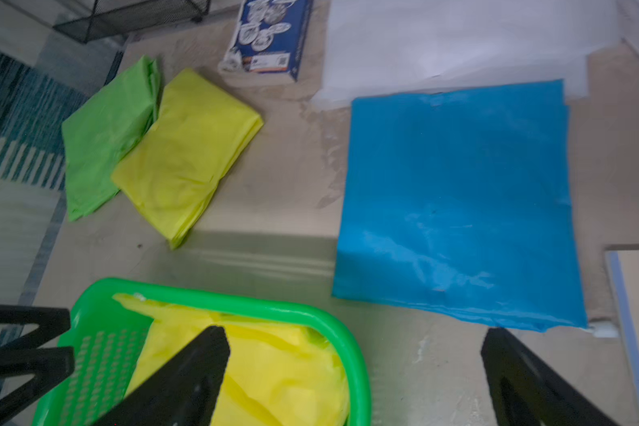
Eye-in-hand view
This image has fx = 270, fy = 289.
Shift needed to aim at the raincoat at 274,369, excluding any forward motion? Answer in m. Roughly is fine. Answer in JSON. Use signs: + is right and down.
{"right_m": -0.08, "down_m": 0.19}

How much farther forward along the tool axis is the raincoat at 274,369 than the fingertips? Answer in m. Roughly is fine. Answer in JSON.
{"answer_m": 0.11}

